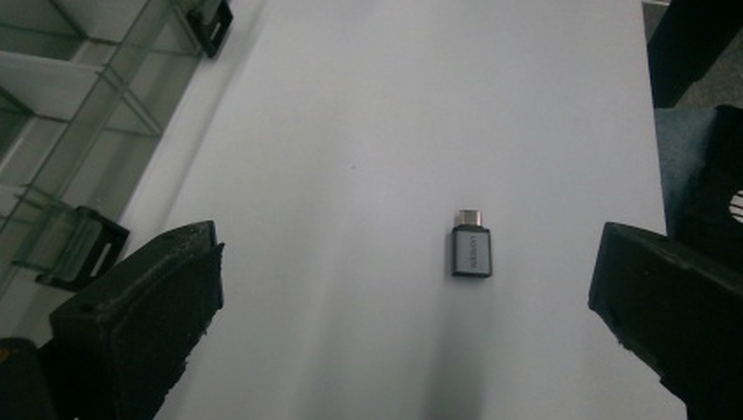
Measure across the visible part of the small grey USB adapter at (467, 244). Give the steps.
Actual size: about 1.4 cm
Edge pixels: (452, 244), (489, 244)
Apparent size = 489 - 452 = 37 px
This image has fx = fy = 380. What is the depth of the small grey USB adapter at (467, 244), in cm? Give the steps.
Distance = focal length * actual size / apparent size = 380 * 1.4 / 37 = 14.4 cm
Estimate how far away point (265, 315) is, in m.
0.14
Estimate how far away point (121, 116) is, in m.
0.14
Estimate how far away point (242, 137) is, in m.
0.17
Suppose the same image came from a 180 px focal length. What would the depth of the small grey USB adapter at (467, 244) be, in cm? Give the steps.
Distance = focal length * actual size / apparent size = 180 * 1.4 / 37 = 6.8 cm
